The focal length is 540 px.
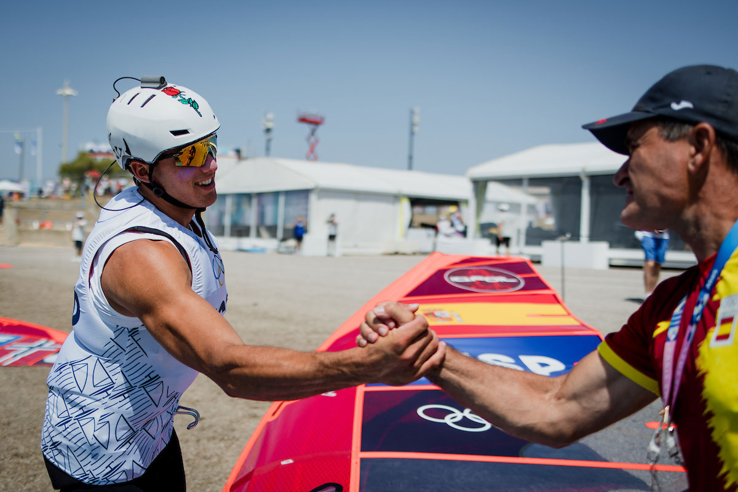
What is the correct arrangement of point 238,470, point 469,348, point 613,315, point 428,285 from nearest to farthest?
point 238,470 → point 469,348 → point 428,285 → point 613,315

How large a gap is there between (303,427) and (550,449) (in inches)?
41.9

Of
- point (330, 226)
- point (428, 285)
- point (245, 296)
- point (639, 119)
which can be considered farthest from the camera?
point (330, 226)

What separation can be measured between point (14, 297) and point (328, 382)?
9.96 metres

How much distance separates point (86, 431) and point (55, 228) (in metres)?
34.1

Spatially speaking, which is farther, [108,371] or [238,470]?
[238,470]

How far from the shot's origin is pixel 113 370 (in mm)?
1703

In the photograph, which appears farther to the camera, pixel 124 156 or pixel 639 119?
pixel 124 156

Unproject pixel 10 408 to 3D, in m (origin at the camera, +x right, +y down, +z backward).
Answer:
(-2.77, 1.25, -4.14)

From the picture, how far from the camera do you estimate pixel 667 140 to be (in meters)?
1.37

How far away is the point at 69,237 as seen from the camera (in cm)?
2672

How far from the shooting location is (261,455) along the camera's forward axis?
7.39ft

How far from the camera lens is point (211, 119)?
2010 mm

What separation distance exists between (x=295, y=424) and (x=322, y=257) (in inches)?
801

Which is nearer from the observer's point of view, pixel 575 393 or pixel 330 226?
pixel 575 393

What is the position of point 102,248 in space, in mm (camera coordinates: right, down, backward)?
(-805, 7, -1618)

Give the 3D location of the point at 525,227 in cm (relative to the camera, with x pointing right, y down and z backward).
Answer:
(608, -71, -2083)

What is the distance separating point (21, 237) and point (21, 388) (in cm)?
2649

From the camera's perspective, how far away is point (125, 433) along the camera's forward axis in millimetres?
1737

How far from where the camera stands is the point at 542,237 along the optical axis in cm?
2020

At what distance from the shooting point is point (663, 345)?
1.40 metres

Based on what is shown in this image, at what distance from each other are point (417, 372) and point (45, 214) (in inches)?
1446

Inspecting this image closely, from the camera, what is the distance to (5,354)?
3389 millimetres
